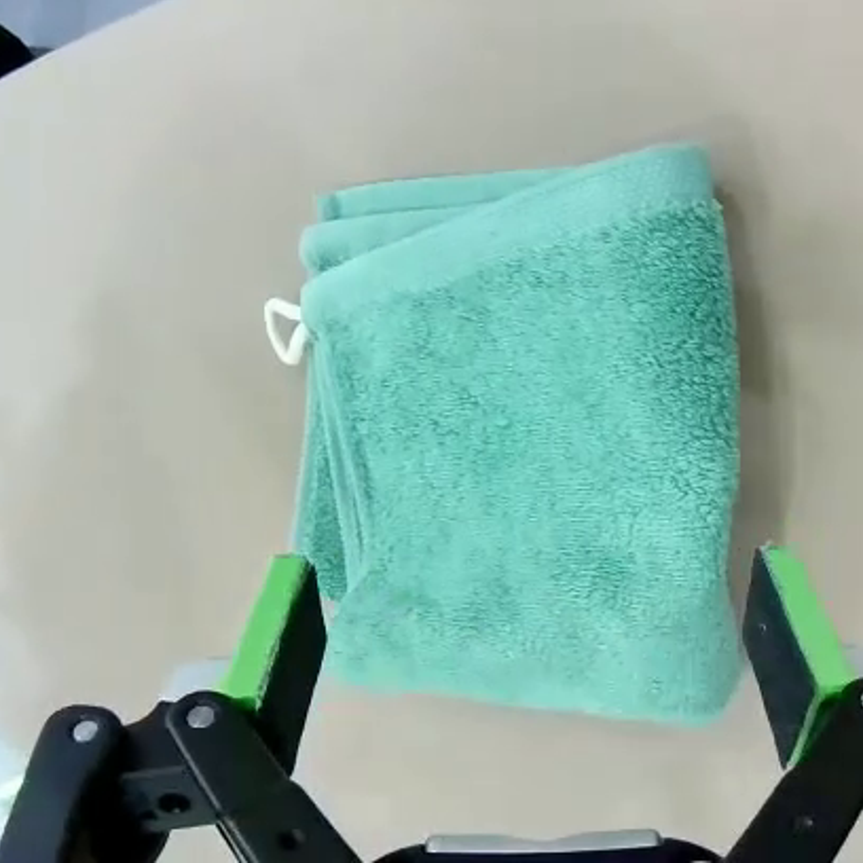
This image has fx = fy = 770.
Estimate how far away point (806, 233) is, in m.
0.233
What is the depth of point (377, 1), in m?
0.313
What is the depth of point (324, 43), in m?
0.328
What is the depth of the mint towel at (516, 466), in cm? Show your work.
True size ≈ 18.9 cm
Opposite edges: (514, 171), (519, 704)
Size in the image = √((519 − 514)² + (704 − 171)²) = 533 px
Depth = focal length × true size / size in the image = 770 × 18.9 / 533 = 27.3 cm
